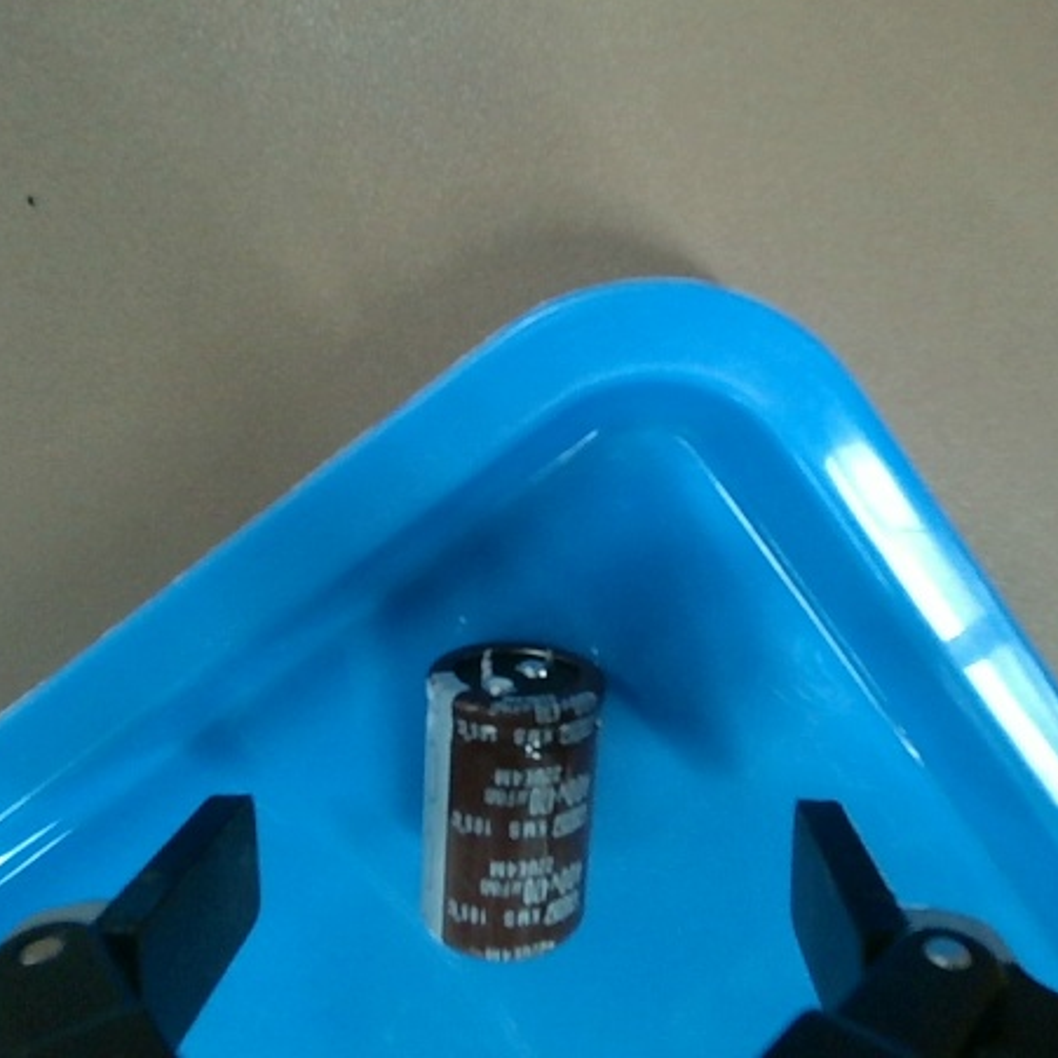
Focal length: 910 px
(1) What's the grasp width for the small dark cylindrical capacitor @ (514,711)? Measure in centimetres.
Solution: roughly 2.7 cm
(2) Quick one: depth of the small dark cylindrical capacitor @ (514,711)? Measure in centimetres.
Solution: roughly 14.1 cm
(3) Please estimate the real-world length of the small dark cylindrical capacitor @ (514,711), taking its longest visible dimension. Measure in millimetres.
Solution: roughly 51 mm
